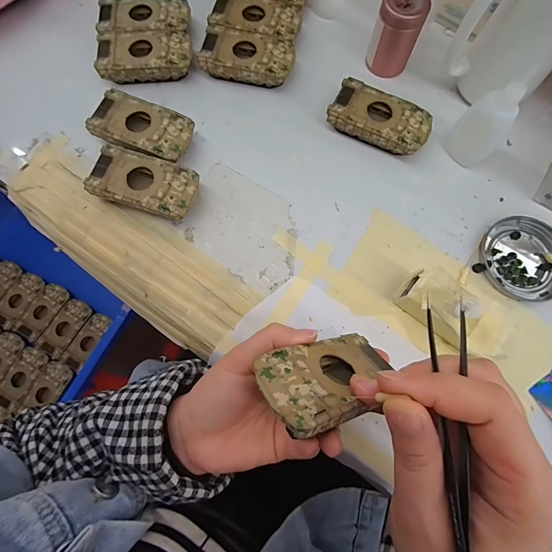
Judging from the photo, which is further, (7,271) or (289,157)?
(7,271)

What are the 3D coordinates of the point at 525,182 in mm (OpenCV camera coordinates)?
(251, -94, 317)

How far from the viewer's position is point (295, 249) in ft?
0.98

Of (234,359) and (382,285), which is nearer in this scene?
(234,359)

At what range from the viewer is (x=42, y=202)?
309 mm

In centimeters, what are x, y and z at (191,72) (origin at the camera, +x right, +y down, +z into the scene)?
(-9.5, -22.9, 35.6)

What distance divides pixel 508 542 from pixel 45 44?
605 mm

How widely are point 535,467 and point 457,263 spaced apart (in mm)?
210

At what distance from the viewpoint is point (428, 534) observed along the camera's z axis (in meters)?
0.13

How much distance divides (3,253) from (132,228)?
1.707 ft

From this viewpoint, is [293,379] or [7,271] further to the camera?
[7,271]

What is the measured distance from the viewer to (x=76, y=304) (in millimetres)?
566

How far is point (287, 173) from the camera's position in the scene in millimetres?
322

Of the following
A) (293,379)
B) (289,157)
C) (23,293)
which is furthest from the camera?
(23,293)

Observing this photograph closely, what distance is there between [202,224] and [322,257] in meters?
0.12

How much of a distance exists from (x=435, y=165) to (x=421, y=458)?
283 mm

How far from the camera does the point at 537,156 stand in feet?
1.07

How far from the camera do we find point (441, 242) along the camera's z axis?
303 millimetres

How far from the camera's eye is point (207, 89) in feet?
1.15

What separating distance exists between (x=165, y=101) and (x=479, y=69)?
0.32 meters

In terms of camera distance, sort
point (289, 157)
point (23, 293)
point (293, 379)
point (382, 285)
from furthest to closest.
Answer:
point (23, 293) → point (289, 157) → point (382, 285) → point (293, 379)

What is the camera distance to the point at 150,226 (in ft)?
0.99

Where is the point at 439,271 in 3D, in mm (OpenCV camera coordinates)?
(130, -4, 251)
